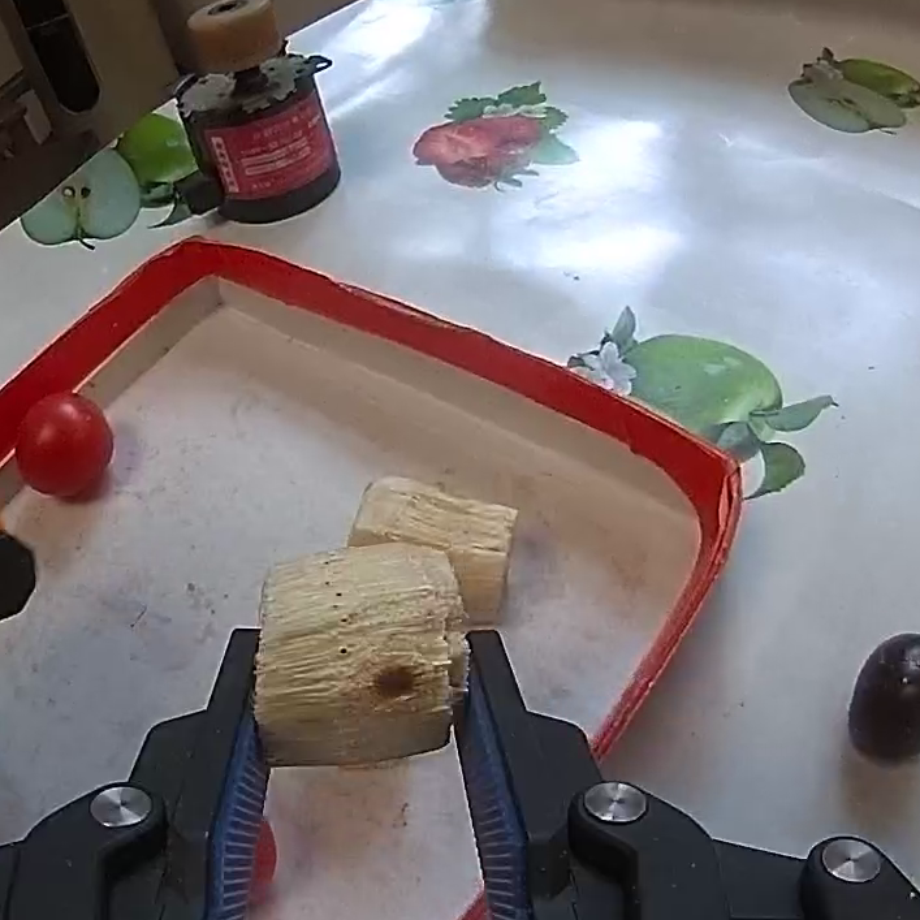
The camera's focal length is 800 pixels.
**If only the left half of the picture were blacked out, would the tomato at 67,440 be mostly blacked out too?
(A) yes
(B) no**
A

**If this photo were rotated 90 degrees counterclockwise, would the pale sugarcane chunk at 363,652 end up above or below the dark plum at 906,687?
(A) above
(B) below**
B

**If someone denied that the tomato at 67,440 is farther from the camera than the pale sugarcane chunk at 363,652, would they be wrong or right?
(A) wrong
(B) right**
A

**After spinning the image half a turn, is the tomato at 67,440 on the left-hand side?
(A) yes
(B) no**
B

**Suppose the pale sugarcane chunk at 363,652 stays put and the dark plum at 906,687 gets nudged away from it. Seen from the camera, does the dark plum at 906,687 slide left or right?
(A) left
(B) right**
B

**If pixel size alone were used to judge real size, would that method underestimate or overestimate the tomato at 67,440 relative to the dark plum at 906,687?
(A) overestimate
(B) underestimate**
B

